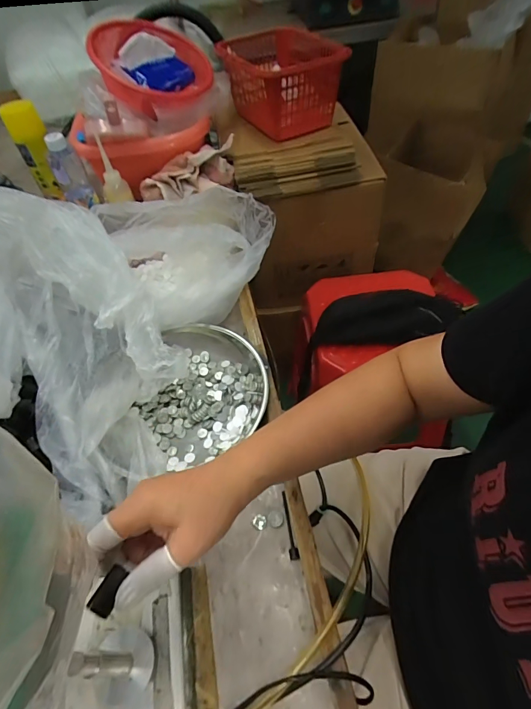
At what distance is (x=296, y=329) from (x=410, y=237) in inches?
22.41

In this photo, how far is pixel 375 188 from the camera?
2.699 ft

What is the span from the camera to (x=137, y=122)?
2.244 feet

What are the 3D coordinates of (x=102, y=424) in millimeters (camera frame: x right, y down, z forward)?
(-189, 80, 449)

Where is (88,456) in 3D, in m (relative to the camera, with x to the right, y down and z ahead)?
(-0.196, 0.112, 0.430)

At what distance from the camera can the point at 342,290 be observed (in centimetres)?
85.9

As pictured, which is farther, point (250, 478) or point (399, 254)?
point (399, 254)

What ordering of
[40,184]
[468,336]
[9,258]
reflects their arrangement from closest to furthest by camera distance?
[468,336] < [9,258] < [40,184]

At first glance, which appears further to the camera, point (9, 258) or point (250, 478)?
point (9, 258)

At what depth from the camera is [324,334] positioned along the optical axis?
754 mm

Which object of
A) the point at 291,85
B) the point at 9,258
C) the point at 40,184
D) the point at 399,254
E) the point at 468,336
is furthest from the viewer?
the point at 399,254

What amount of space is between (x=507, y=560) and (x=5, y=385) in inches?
18.21

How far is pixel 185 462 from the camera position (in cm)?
47.1

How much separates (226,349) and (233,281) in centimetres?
10.3

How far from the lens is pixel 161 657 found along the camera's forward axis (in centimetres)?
32.0

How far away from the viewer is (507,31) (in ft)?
3.69

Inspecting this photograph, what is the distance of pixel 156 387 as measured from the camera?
1.639 feet

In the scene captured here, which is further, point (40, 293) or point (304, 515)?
point (40, 293)

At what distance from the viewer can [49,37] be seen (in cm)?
104.5

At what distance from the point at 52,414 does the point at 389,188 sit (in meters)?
1.02

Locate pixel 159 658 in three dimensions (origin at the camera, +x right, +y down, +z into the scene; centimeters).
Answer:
(-8.7, 24.9, 31.9)

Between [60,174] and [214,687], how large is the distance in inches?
31.70

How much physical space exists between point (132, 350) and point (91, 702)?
1.067 ft
